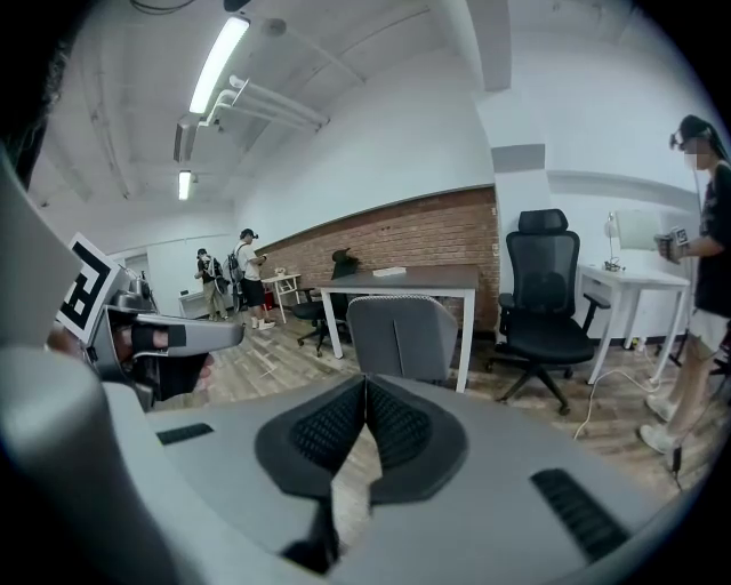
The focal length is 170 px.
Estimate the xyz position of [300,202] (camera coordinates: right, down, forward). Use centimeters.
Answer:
(-92.6, -126.6, 223.4)

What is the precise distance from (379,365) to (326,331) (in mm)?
1308

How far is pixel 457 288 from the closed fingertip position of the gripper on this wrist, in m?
0.835

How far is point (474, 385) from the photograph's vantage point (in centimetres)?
96.8

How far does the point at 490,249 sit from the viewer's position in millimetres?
1253

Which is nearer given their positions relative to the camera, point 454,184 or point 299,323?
point 454,184

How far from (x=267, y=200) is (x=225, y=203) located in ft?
7.377

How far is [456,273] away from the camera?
1.067 m

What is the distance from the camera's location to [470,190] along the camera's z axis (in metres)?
1.212

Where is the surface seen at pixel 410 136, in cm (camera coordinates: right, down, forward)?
(41.2, -140.1, 122.2)

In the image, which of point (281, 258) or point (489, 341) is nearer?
point (489, 341)

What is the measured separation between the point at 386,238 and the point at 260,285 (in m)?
2.043

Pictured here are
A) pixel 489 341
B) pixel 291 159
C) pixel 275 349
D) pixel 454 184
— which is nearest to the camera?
pixel 454 184

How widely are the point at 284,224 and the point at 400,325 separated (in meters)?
2.761

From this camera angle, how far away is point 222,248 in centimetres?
361.6

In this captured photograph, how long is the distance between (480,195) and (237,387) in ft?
8.745

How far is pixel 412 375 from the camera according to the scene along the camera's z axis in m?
0.640

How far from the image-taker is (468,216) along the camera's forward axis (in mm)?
1285

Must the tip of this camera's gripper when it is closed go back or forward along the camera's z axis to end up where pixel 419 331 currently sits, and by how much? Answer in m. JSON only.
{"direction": "forward", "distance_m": 0.437}

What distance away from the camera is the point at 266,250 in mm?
3382

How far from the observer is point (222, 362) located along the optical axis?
5.124ft

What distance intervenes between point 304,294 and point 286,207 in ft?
4.804

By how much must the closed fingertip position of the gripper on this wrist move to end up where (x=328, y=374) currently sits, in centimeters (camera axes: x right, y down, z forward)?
(-30.4, 65.3, 124.1)

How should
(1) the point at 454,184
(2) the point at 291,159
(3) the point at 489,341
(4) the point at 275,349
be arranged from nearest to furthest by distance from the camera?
1. (1) the point at 454,184
2. (3) the point at 489,341
3. (4) the point at 275,349
4. (2) the point at 291,159

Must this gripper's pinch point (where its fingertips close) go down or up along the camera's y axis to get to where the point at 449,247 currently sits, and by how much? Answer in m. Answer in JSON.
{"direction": "up", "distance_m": 0.448}

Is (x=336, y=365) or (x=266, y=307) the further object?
(x=266, y=307)

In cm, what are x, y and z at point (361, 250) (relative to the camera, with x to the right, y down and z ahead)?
(-4.5, -47.5, 201.6)
